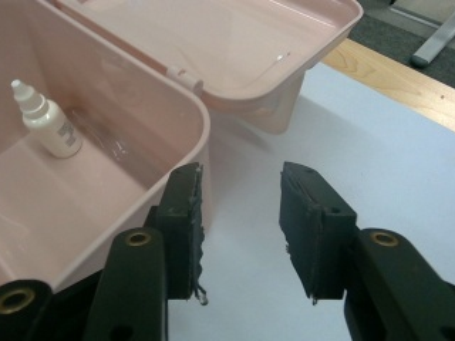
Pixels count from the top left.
width (the smooth white plastic bottle):
0.029 m
line length the wooden table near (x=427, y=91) to the smooth white plastic bottle near (x=49, y=124):
0.388 m
the smooth white plastic bottle length:
0.081 m
depth of the glossy pink plastic box:
0.263 m
